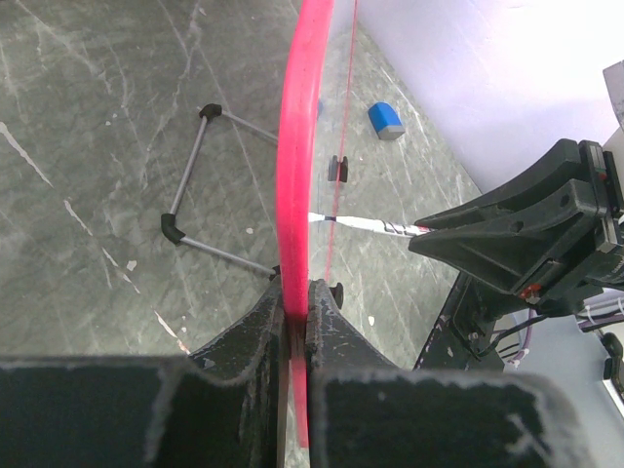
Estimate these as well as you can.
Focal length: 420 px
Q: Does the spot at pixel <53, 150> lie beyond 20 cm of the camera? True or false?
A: True.
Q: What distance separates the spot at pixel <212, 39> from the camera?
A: 45.7 cm.
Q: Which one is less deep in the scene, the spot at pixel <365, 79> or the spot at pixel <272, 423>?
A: The spot at pixel <272, 423>.
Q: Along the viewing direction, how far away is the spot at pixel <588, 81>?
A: 63.9 cm.
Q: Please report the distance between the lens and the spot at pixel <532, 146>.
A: 72.7 cm.
